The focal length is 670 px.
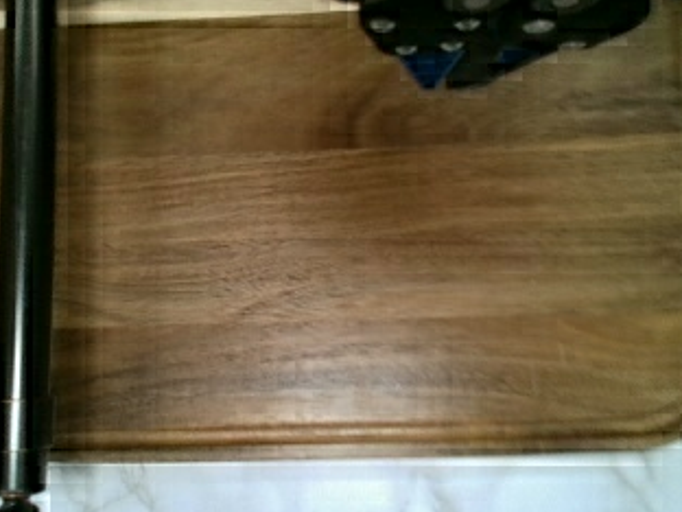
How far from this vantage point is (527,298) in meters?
0.33

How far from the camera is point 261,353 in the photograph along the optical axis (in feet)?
1.08

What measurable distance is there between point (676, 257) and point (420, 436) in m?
0.15

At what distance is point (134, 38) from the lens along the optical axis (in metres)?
0.35

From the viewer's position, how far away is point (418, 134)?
1.118 ft

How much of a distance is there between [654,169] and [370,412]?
182 millimetres

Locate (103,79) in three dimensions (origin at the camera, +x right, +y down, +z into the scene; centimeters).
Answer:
(-12.3, -9.2, 34.6)

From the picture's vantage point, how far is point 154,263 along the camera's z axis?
1.097ft

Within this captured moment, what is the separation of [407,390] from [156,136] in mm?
179

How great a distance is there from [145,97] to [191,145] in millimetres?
36

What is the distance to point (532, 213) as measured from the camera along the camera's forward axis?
0.33 m

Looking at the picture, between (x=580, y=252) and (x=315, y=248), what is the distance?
0.13 meters

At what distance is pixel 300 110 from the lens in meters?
0.34

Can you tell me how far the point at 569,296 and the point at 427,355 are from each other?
2.90 inches

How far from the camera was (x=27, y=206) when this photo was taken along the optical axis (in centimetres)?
26.6

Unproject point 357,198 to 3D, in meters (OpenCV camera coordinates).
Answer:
(0.008, -0.029, 0.337)

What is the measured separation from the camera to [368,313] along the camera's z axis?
33.0 centimetres

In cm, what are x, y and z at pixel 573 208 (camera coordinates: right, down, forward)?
(11.3, -2.3, 33.4)
